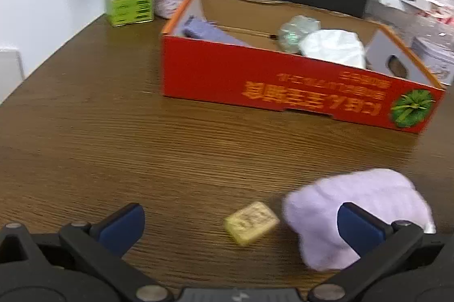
Prompt: Depth of the rolled purple towel from the viewer?
A: 18 centimetres
B: 33 centimetres
Response: A

Prompt: I'm wondering whether the small yellow block is less wide than 1 centimetre.
A: No
B: Yes
Response: A

Prompt: Distance from the rolled purple towel near (372, 190) to the small yellow block near (251, 222)?
A: 4 centimetres
B: 16 centimetres
C: 8 centimetres
Response: C

